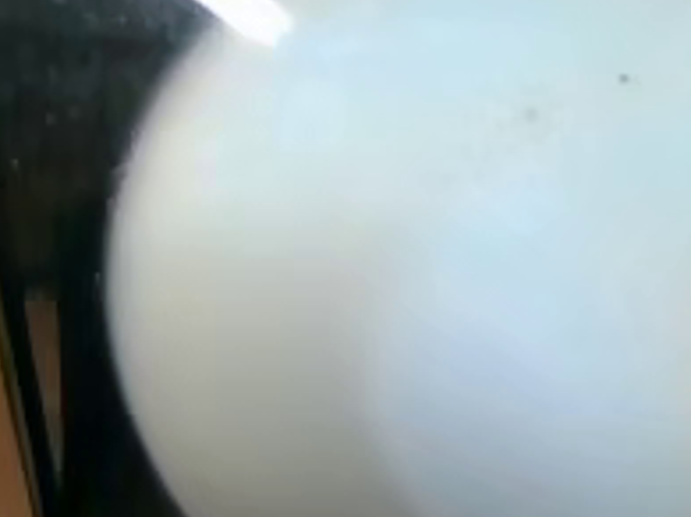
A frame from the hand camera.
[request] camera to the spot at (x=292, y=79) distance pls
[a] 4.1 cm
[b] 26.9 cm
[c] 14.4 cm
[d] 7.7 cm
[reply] [d]
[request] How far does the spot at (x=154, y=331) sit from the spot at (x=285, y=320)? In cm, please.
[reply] 0.9 cm
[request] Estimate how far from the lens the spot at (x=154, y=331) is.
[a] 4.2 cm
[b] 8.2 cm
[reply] [b]
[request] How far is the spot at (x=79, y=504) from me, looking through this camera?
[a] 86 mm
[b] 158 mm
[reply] [a]
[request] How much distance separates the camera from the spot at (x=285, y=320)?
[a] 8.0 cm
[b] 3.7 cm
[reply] [a]
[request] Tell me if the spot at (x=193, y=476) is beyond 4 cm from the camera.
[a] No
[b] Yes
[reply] [b]
